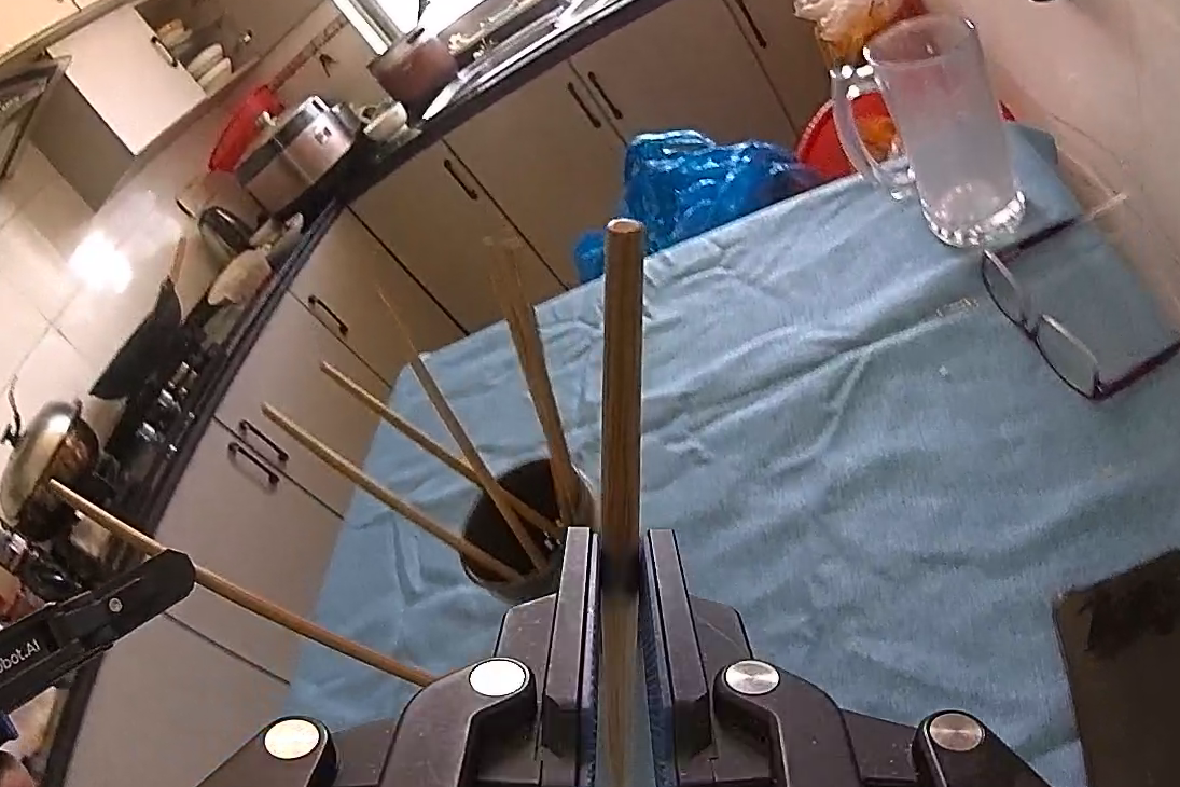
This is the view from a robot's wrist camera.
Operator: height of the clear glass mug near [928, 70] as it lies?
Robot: 14.4 centimeters.
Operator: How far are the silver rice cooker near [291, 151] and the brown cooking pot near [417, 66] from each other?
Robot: 44.4 centimeters.
